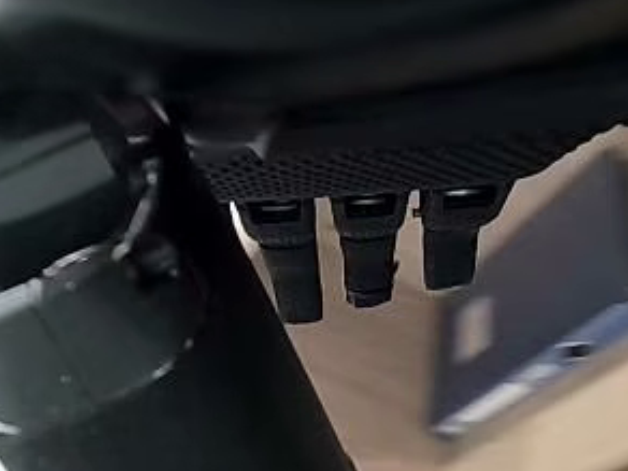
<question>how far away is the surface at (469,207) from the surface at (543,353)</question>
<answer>About 539 mm</answer>
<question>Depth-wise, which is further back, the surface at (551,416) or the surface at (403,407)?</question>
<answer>The surface at (403,407)</answer>
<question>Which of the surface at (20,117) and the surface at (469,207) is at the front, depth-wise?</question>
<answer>The surface at (20,117)</answer>
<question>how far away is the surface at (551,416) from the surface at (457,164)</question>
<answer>About 594 mm</answer>
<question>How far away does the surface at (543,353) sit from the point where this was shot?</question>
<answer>About 607 mm</answer>
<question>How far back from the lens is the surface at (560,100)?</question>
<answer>About 63 mm</answer>
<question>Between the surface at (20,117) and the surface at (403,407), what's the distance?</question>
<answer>About 721 mm</answer>
